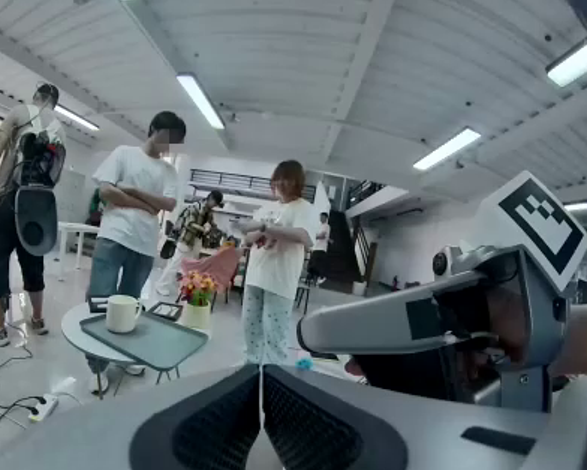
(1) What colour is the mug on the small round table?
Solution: The mug is white.
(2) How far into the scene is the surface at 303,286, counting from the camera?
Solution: The camera is 3.38 m from the surface at 303,286.
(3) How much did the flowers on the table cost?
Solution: I can't tell from the photo what the flowers cost.
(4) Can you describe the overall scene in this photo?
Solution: Several people are standing in a bright indoor space with a ribbed ceiling, long strip lights and a staircase at the back. A small round table holds a few items, including some flowers. Dark gripper jaws are at the bottom edge, and a device bearing a black-and-white square marker is on the right.
